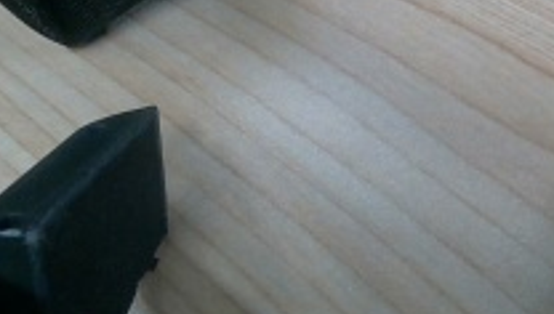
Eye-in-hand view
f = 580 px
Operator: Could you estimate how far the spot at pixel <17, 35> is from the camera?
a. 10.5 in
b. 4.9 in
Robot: b
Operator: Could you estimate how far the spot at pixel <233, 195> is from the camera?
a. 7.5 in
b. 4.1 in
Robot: b
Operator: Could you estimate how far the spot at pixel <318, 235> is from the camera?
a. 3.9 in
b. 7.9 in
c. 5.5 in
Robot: a
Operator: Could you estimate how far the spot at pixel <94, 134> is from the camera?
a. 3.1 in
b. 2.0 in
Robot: a
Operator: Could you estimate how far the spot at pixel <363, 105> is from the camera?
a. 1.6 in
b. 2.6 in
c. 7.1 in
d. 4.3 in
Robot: d
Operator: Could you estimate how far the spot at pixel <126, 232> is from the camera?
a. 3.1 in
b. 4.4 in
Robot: a
